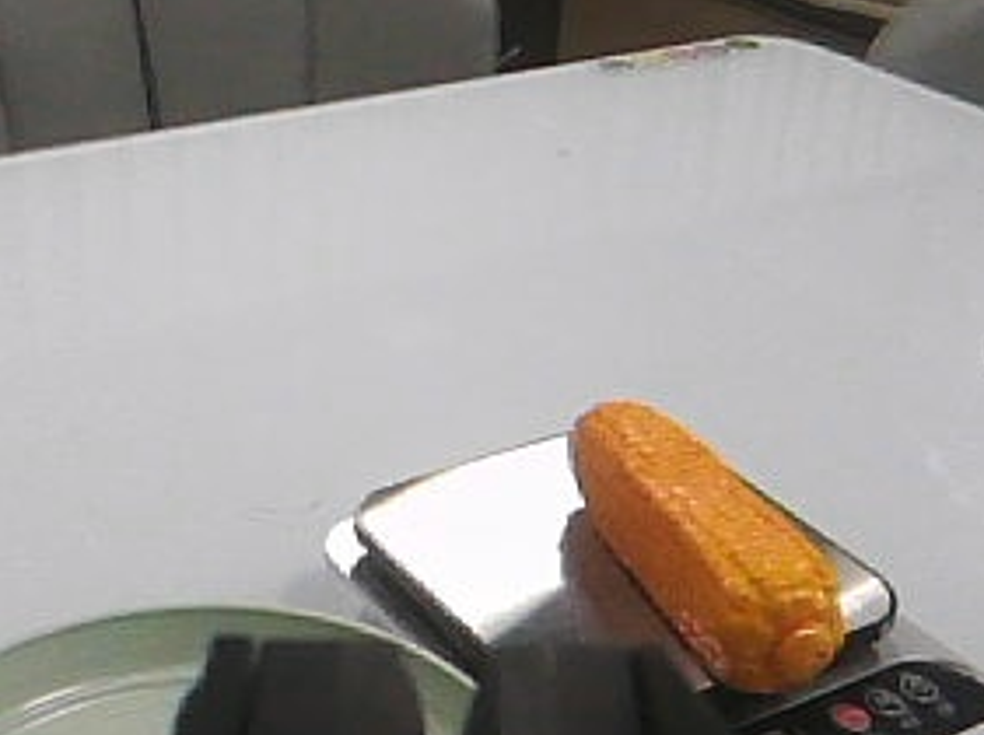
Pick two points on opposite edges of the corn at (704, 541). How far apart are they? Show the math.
Real span ≈ 4.4 cm
Edges: (646, 589), (760, 496)
Span in the image = √((760 - 646)² + (589 - 496)²) = 147 px
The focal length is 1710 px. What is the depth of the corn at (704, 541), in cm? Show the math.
Distance from the camera = focal length × real span / span in the image = 1710 × 4.4 / 147 = 51.2 cm
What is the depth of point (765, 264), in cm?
87.4
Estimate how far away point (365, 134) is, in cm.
101.2
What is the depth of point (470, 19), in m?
1.295
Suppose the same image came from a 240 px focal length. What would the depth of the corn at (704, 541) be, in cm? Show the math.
Distance from the camera = focal length × real span / span in the image = 240 × 4.4 / 147 = 7.2 cm
